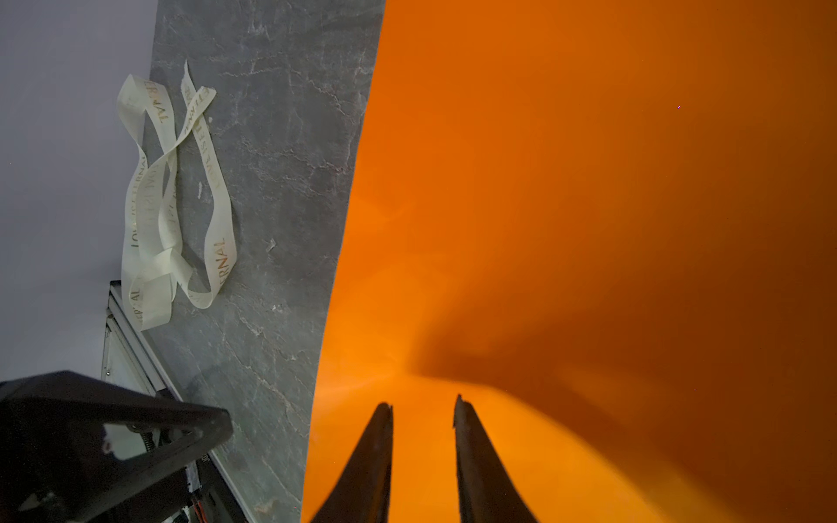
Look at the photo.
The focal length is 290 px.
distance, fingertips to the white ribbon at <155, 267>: 0.392 m
